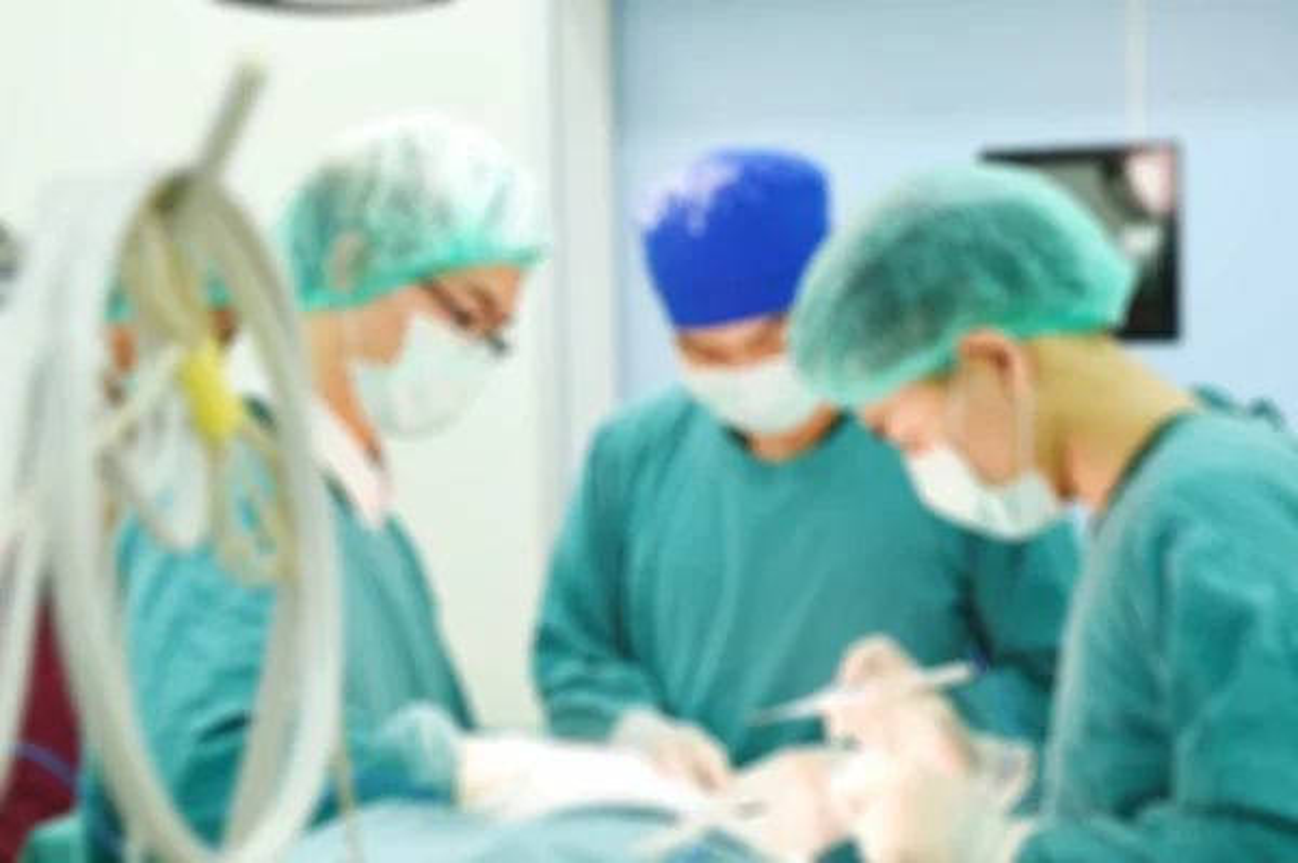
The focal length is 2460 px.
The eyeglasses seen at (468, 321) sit 2.32 meters from the camera.
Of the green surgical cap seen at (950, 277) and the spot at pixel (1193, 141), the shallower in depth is the green surgical cap seen at (950, 277).
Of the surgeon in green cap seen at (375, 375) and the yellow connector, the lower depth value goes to the yellow connector.
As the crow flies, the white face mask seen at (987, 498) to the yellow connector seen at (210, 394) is 0.84 meters.
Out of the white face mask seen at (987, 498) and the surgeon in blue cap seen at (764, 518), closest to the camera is the white face mask.
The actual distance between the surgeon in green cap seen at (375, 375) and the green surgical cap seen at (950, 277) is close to 0.56 meters.
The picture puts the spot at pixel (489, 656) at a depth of 3.06 meters.
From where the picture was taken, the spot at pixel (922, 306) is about 2.03 meters away.
